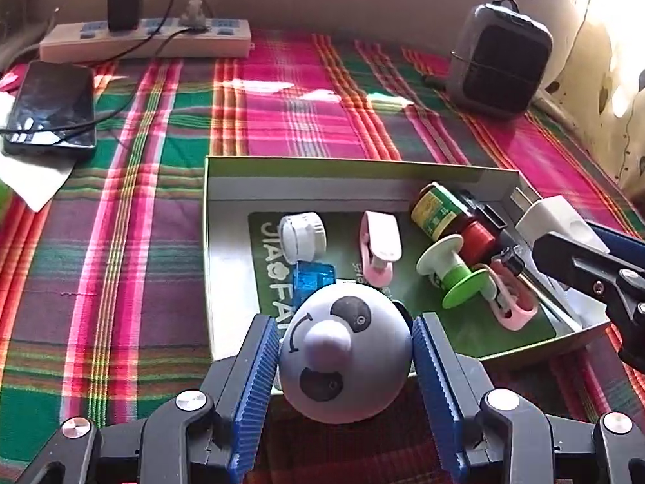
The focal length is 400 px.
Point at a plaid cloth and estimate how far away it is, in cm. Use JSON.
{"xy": [40, 290], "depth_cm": 16.8}
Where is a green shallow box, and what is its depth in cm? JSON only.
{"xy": [248, 192], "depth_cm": 24.6}
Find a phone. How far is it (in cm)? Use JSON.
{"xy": [55, 96], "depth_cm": 25.7}
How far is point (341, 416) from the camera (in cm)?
10.7
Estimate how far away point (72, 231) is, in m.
0.199
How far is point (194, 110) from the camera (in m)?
0.307
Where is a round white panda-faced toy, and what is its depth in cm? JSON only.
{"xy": [345, 354], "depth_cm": 10.4}
